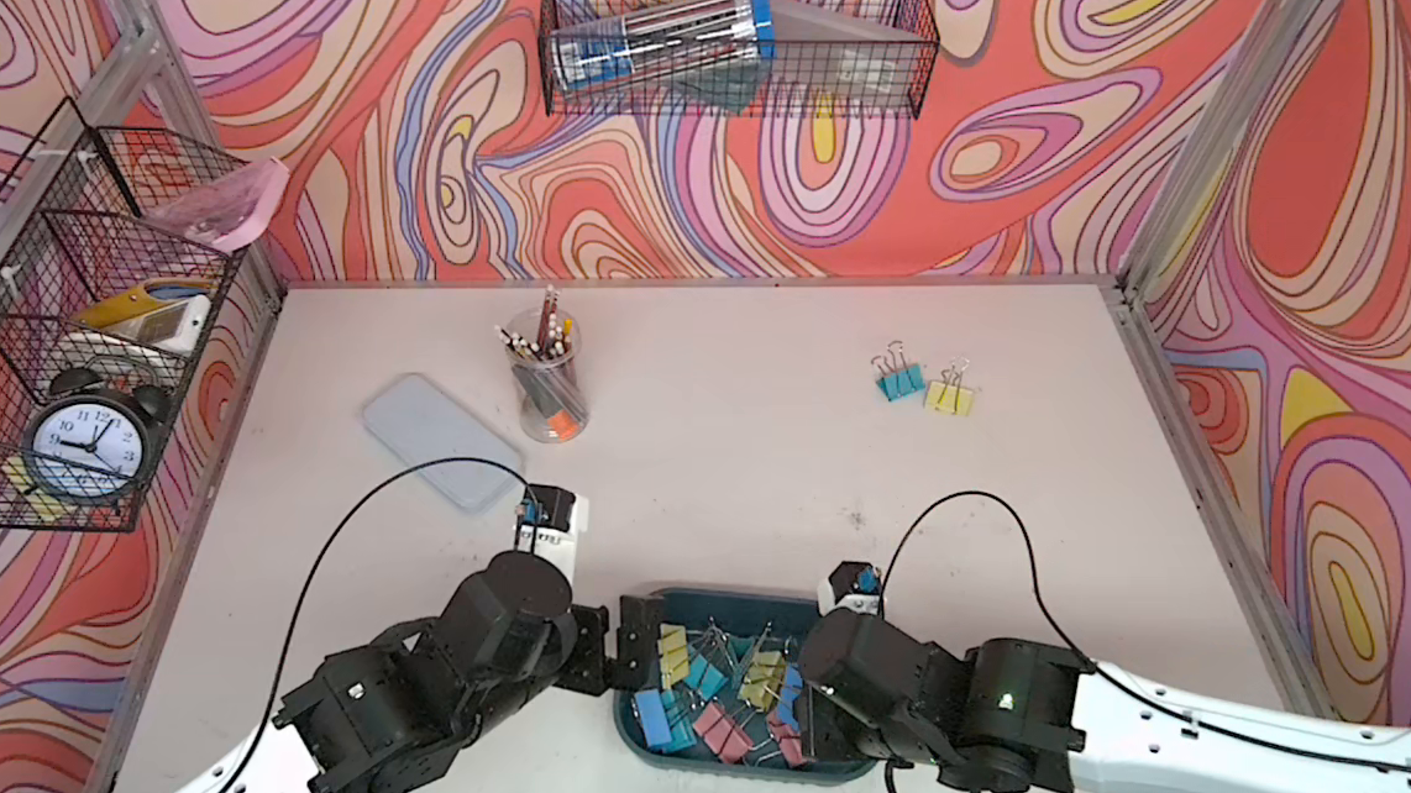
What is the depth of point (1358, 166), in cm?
86.9
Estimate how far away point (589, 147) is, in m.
1.10
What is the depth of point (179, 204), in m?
0.88
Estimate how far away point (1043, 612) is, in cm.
57.8
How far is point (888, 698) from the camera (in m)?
0.58
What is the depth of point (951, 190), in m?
1.16
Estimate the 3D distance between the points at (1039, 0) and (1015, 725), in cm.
77.6
